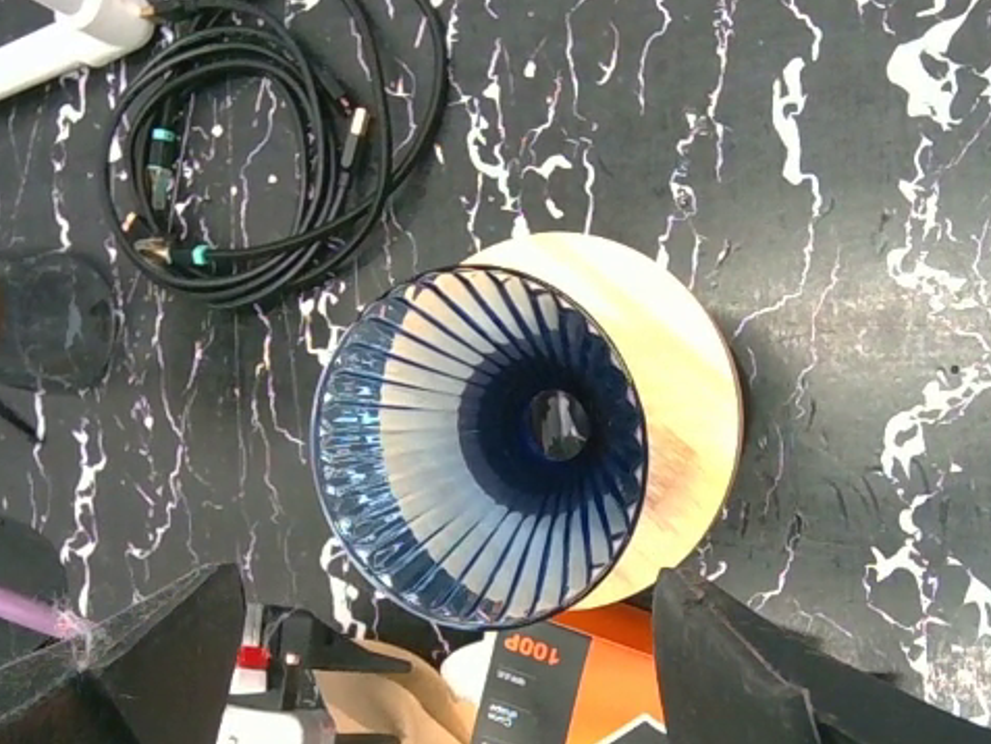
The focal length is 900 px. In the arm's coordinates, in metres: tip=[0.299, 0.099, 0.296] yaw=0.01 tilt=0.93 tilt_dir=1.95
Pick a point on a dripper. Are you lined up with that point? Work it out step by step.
Dripper: at (483, 470)
Where the gripper would land, going straight down: (655, 521)
Gap right in the image ≈ -0.057 m
Gap up in the image ≈ 0.016 m
Image right, in the arm's axes = (cos(yaw), sin(yaw)) = (cos(0.01), sin(0.01)) = (1.000, 0.010)
Image up, in the arm's axes = (-sin(yaw), cos(yaw)) = (-0.010, 1.000)
Move = gap right × image right + gap up × image up = -0.057 × (1.000, 0.010) + 0.016 × (-0.010, 1.000) = (-0.057, 0.015) m
New position = tip + move = (0.299, 0.099) + (-0.057, 0.015) = (0.242, 0.114) m
Distance to move = √((-0.057)² + 0.015²) = 0.059 m
Lined up (within 0.02 m)? 0.059 ≥ 0.02, so no
